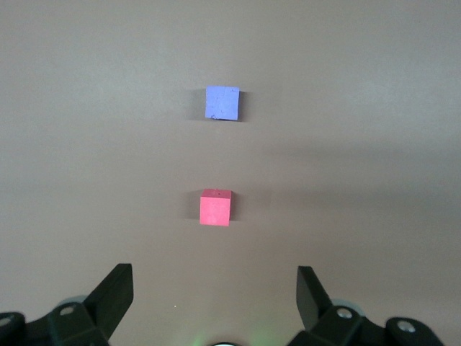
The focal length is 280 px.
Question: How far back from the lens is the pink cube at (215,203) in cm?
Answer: It's about 56.2 centimeters away.

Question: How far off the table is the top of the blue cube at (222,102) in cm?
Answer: It reaches 5.8 centimeters.

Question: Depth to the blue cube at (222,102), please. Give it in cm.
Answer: Close to 51.9 centimeters.

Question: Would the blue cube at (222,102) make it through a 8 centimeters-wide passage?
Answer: yes

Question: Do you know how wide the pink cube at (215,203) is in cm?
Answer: Best guess: 6.0 centimeters.

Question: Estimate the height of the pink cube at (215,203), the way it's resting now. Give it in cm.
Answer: It stands 5.7 centimeters high.

